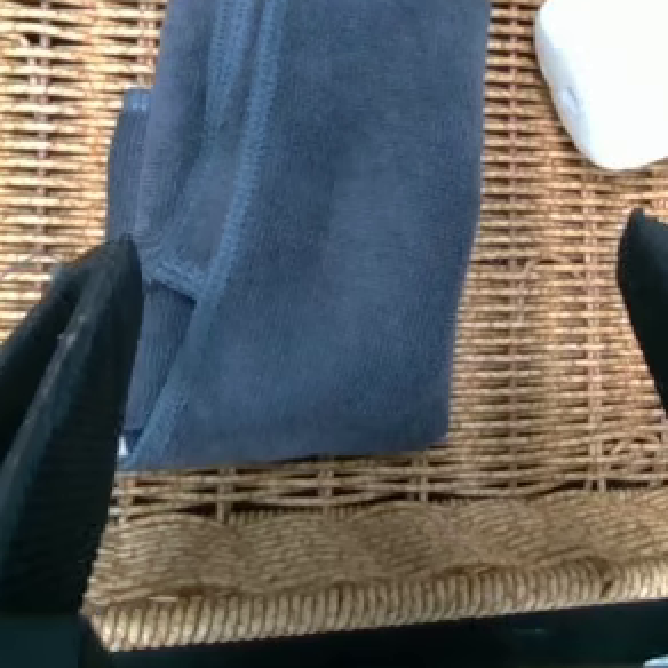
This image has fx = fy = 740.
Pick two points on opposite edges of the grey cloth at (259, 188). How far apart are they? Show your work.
Actual size ≈ 10.1 cm
Edges: (111, 181), (479, 199)
Apparent size = √((479 − 111)² + (199 − 181)²) = 368 px
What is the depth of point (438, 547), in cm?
19.0
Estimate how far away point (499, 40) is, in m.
0.238
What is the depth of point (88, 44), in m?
0.209
